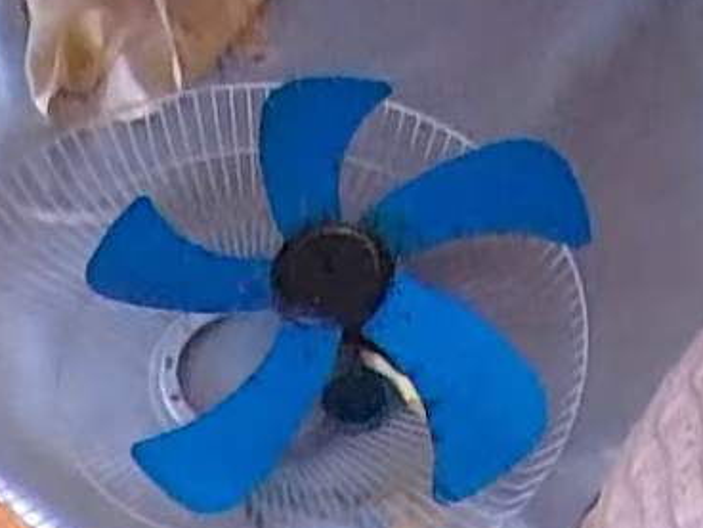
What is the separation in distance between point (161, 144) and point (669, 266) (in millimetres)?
500

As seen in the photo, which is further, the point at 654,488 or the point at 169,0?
the point at 169,0

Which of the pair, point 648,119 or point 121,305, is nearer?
point 121,305

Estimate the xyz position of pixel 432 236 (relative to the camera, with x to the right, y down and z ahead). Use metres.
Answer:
(0.054, -0.018, 0.790)

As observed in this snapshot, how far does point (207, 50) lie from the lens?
1.084 m

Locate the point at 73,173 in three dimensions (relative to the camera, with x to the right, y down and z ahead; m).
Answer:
(-0.200, -0.065, 0.860)

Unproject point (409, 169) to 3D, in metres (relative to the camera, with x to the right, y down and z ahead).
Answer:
(0.044, -0.071, 0.893)

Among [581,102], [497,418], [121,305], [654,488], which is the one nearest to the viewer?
[654,488]

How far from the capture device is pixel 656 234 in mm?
1113

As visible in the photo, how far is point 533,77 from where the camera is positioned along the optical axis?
1.042 metres

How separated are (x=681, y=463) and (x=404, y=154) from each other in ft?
2.102

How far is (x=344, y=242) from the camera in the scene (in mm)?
781

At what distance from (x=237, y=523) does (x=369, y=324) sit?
6.00 inches

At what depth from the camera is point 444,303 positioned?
77.5 centimetres

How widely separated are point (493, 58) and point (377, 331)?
1.142ft

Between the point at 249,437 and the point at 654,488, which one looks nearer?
the point at 654,488

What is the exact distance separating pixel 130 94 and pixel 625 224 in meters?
0.462

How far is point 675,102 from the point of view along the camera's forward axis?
105.1 cm

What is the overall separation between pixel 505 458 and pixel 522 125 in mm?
428

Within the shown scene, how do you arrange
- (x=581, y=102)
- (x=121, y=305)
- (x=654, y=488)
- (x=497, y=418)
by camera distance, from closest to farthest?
(x=654, y=488), (x=497, y=418), (x=121, y=305), (x=581, y=102)

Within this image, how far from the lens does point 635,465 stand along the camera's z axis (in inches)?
10.96

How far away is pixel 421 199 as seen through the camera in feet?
2.602

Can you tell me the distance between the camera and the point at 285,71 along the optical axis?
0.988 meters
